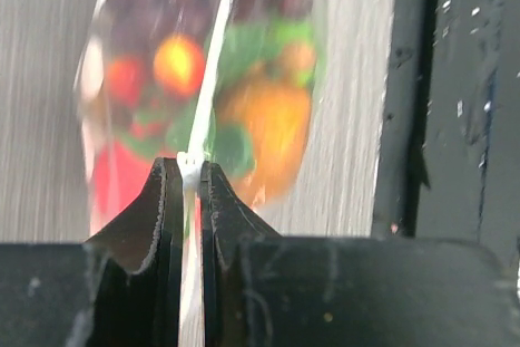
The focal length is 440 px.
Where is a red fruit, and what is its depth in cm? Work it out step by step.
Position in the image: (126, 75)
Edges: (117, 101), (133, 57)
Apparent size = sqrt((133 - 117)^2 + (101 - 57)^2) = 47 px
Real size ≈ 2.2 cm
Depth = focal length * real size / apparent size = 440 * 2.2 / 47 = 20.6 cm
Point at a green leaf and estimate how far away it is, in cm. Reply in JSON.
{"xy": [233, 145], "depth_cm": 19.0}
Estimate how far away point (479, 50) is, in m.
0.393
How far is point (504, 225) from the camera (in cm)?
39.3
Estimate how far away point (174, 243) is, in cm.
8.5
